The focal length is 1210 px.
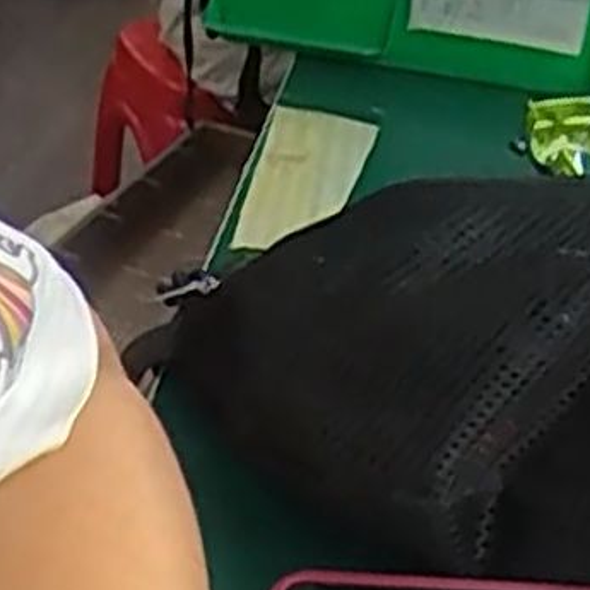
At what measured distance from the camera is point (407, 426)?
1.137ft

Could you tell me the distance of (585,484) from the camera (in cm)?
35.2

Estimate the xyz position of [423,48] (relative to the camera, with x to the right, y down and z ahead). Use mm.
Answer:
(75, -142, 706)

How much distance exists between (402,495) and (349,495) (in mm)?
16

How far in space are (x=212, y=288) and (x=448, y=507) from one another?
12.9 cm

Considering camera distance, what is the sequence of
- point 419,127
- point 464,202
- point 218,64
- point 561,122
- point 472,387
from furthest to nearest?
point 218,64, point 419,127, point 561,122, point 464,202, point 472,387

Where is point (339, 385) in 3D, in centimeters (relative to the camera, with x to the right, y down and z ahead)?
(1.4, 2.8, 36.6)

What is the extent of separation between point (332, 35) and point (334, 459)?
16.19 inches

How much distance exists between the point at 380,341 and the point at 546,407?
0.054 m

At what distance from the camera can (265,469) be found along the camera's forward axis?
14.69 inches

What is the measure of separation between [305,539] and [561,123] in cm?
29.3

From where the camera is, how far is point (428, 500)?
13.40 inches

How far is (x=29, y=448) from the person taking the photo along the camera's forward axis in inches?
10.67

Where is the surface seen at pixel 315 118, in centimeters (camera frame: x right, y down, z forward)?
(1.1, -9.4, 65.1)

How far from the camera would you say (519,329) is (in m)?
0.348

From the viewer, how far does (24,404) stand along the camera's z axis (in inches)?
11.10

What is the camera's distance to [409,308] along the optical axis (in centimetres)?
37.1

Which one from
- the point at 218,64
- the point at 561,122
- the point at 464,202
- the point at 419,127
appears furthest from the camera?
the point at 218,64

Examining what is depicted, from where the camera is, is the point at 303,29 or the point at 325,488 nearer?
the point at 325,488

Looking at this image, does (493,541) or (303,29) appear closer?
(493,541)

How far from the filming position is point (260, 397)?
373 mm

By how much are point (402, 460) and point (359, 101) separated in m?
0.382

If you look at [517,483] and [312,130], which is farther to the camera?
[312,130]
